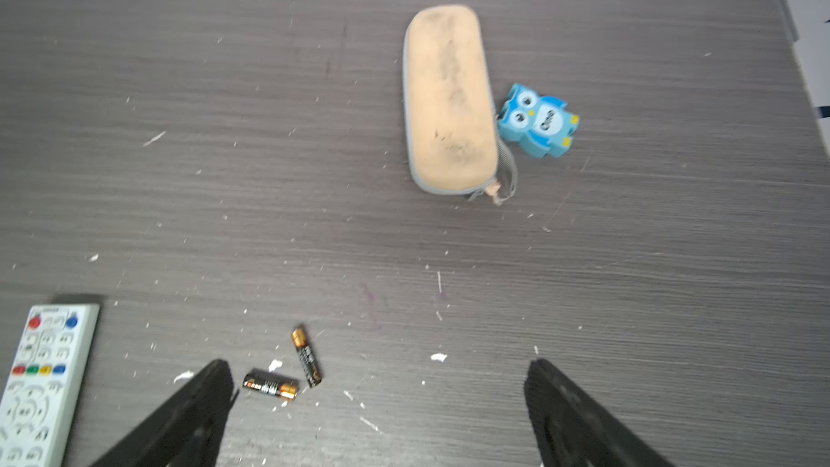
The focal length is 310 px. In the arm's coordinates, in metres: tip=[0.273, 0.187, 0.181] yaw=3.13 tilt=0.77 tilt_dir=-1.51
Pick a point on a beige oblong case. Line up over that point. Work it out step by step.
Beige oblong case: at (448, 92)
Spot straight below the gripper: (393, 326)
Offset right in the picture ≈ 0.053 m
Offset up in the picture ≈ 0.185 m
Picture right, in the arm's axes = (cos(yaw), sin(yaw)) = (cos(3.13), sin(3.13)) = (-1.000, 0.012)
Picture up, in the arm's axes = (-sin(yaw), cos(yaw)) = (-0.012, -1.000)
Move = offset right * picture right + offset up * picture up = 0.053 * (-1.000, 0.012) + 0.185 * (-0.012, -1.000) = (-0.055, -0.184) m
New position = tip + move = (0.273, 0.187) + (-0.055, -0.184) = (0.218, 0.003) m
Distance to move = sqrt((-0.055)^2 + (-0.184)^2) = 0.192 m
Already lined up (within 0.02 m)? 0.192 >= 0.02, so no
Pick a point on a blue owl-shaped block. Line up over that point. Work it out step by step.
Blue owl-shaped block: at (536, 121)
Spot straight below the gripper: (393, 326)
Offset right in the picture ≈ 0.140 m
Offset up in the picture ≈ 0.173 m
Picture right, in the arm's axes = (cos(yaw), sin(yaw)) = (cos(3.13), sin(3.13)) = (-1.000, 0.012)
Picture up, in the arm's axes = (-sin(yaw), cos(yaw)) = (-0.012, -1.000)
Move = offset right * picture right + offset up * picture up = 0.140 * (-1.000, 0.012) + 0.173 * (-0.012, -1.000) = (-0.142, -0.171) m
New position = tip + move = (0.273, 0.187) + (-0.142, -0.171) = (0.131, 0.016) m
Distance to move = sqrt((-0.142)^2 + (-0.171)^2) = 0.222 m
Already lined up (within 0.02 m)? 0.222 >= 0.02, so no
